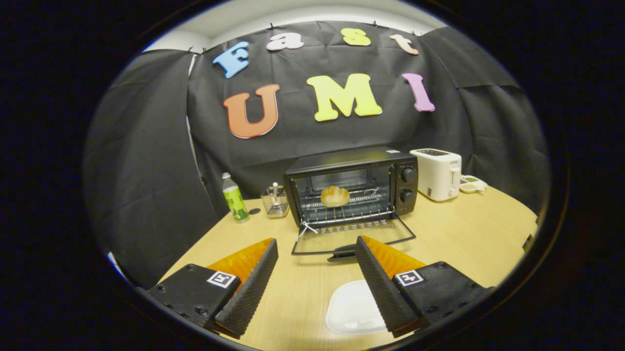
- From where the camera sits, does pixel (389, 282) lie nearer than pixel (328, 124)? Write 1 for yes and 0 for no.
- 1
- How far from the camera would you say the toaster located at (438, 173) is?
- Looks like 374 millimeters.
- Depth estimate for the oven located at (354, 187), please.
- Roughly 568 millimeters from the viewpoint.
- Identify whichever of the bun located at (335, 196) and the bottle located at (234, 197) lies farther from the camera.
- Farther: the bottle
- Which one is more in the foreground, pixel (373, 234) or pixel (197, 238)?
- pixel (373, 234)
- What is the direct line distance between the oven located at (354, 187) and the bun located at (335, 196)?
- Just about 202 millimeters.
- I'd like the distance from the camera to pixel (320, 78).
- Looks like 678 millimeters.
